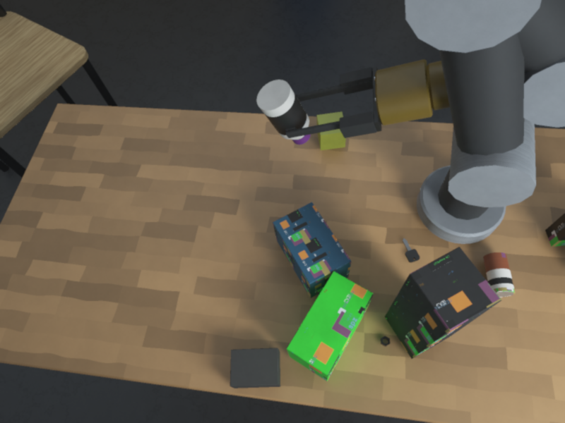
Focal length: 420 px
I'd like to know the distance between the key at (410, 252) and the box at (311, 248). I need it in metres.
0.176m
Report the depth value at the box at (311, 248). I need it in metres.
0.623m
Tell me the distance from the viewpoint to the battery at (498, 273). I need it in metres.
0.627m
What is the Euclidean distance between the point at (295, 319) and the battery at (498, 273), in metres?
0.313m
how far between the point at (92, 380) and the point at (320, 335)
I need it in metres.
1.040m
